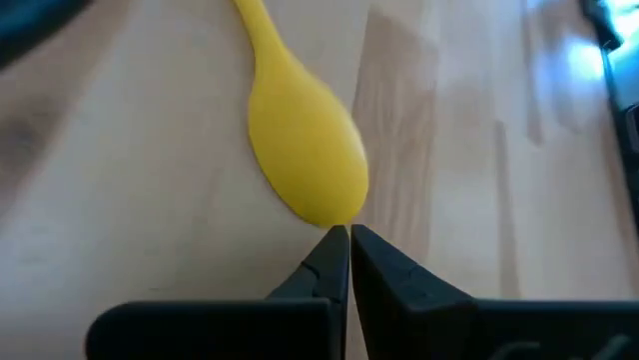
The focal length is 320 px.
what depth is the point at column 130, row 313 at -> about 35 millimetres
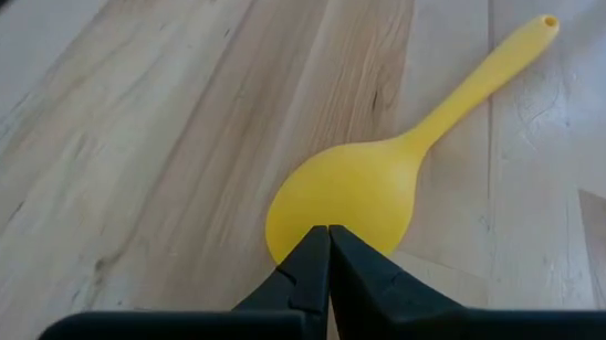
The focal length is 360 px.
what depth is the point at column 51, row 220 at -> about 101 millimetres
